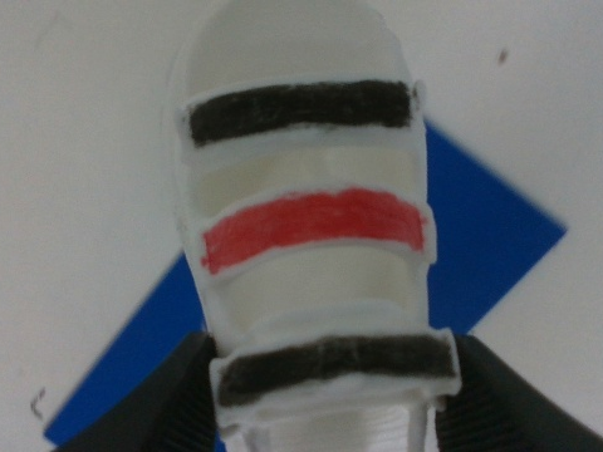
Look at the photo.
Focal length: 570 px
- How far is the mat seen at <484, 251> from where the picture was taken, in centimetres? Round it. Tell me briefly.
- From where the picture was taken, the mat seen at <484, 251> is about 19 centimetres away.
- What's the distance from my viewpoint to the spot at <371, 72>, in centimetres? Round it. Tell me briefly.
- The distance between the lens and the spot at <371, 72> is 10 centimetres.
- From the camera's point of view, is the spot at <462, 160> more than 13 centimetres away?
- yes
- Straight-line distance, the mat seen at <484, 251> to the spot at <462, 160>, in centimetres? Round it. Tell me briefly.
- Going straight from the mat seen at <484, 251> to the spot at <462, 160> covers 3 centimetres.
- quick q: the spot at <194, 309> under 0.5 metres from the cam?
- yes
